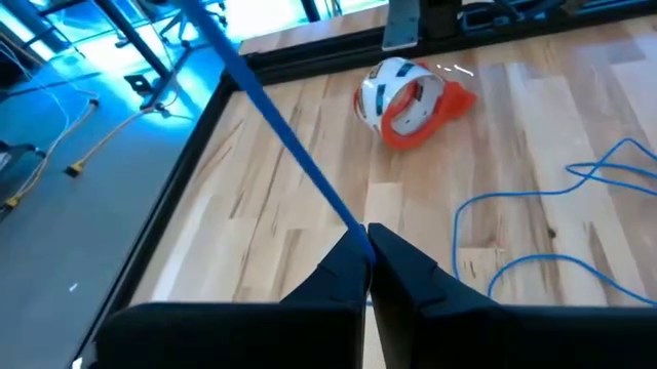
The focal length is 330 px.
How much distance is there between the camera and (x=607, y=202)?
28.1cm

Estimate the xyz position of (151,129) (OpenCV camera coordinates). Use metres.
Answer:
(-1.252, -0.403, 2.293)

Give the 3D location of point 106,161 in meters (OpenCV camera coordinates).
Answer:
(-1.526, -0.178, 2.229)

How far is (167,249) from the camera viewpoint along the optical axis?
0.415 m

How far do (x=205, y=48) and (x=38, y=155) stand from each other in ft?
5.078

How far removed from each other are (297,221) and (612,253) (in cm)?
28.5

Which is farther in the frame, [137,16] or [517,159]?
[137,16]

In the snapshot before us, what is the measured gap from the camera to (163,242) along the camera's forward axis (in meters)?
0.425

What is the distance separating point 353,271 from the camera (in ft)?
0.238

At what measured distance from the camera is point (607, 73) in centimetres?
35.8

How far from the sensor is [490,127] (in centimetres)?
36.7

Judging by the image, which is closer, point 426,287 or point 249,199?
point 426,287

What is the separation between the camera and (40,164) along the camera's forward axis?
248.5 cm

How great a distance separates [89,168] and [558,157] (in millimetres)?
2683

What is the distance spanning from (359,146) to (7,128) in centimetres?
413.4

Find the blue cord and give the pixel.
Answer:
[349, 221]

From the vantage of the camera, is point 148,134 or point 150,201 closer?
point 150,201

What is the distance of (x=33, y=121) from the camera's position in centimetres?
302.8
